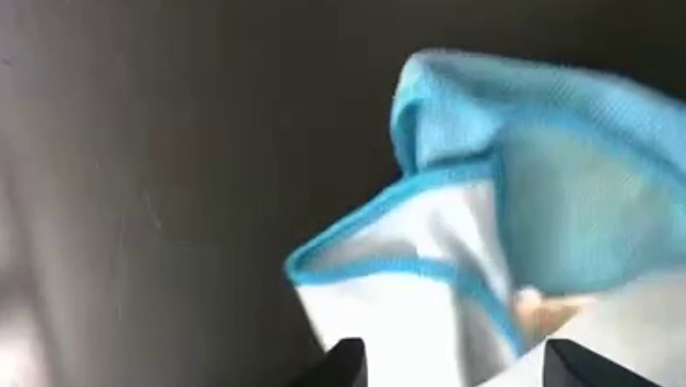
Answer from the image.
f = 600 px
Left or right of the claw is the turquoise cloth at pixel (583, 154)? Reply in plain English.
Pretty sure it's right.

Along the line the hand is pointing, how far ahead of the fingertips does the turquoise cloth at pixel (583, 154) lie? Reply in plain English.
0.096 meters along the approach axis.

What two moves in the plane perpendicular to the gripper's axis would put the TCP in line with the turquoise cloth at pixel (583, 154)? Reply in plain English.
Go 0.047 meters right and 0.022 meters up.

